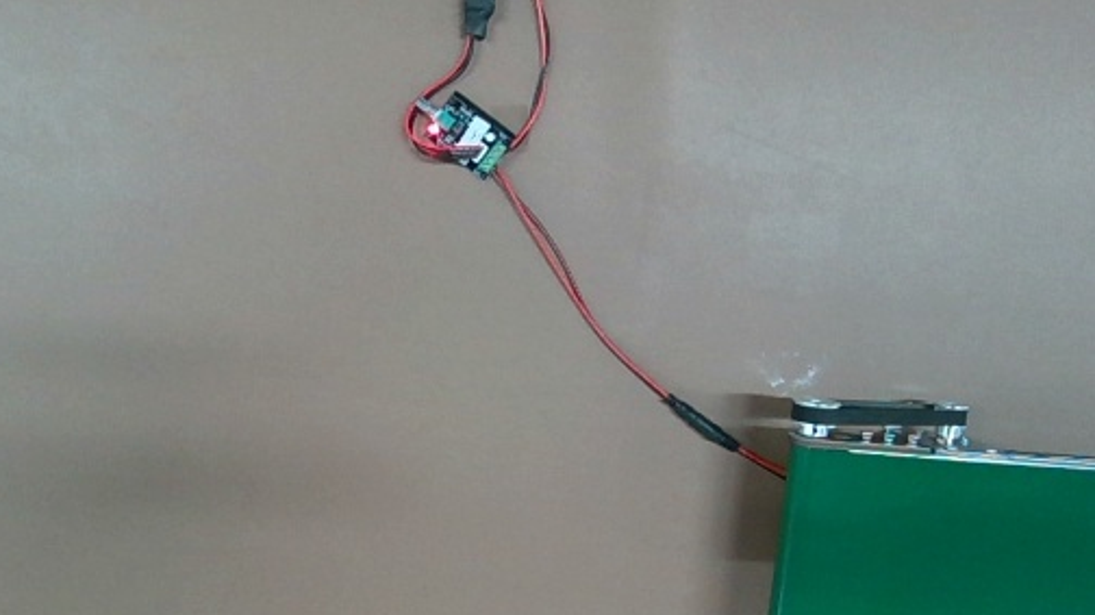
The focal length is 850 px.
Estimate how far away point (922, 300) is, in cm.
56.2
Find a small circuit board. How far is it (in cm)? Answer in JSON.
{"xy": [468, 129], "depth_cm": 53.6}
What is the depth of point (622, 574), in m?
0.591
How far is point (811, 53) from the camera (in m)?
0.540
